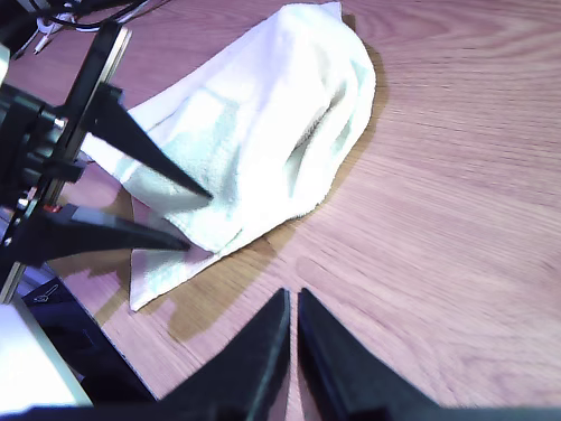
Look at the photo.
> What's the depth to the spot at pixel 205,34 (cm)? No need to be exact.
51
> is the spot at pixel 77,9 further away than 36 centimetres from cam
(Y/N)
Y.
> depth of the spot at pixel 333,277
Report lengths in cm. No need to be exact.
26
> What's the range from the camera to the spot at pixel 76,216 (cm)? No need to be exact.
29
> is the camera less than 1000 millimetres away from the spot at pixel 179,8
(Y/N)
Y.
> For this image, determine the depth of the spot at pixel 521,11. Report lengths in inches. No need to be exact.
12
